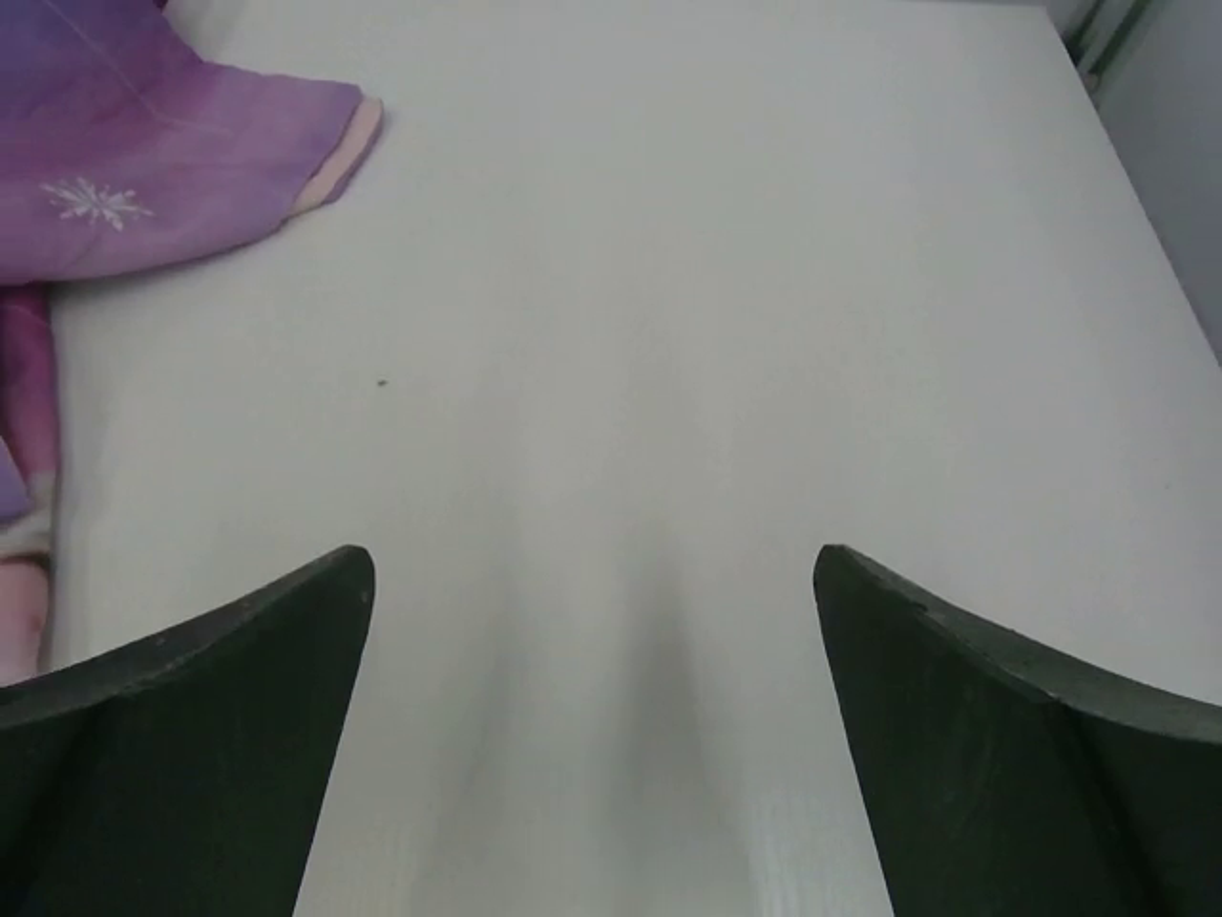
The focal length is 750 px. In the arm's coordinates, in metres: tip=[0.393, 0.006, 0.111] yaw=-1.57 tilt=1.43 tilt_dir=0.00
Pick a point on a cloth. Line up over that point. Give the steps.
Cloth: pixel (149, 153)
Going straight down, the gripper lands at: (584, 693)
Gap right in the picture ≈ -0.195 m
Gap up in the picture ≈ 0.224 m
Picture right, in the arm's axes = (cos(yaw), sin(yaw)) = (cos(-1.57), sin(-1.57)) = (0.001, -1.000)
Picture up, in the arm's axes = (-sin(yaw), cos(yaw)) = (1.000, 0.001)
Move = gap right × picture right + gap up × picture up = -0.195 × (0.001, -1.000) + 0.224 × (1.000, 0.001) = (0.224, 0.195) m
Target = tip + move = (0.393, 0.006) + (0.224, 0.195) = (0.617, 0.201) m
Distance to move = √(0.224² + 0.195²) = 0.297 m
Lined up already (within 0.02 m)? 0.297 ≥ 0.02, so no
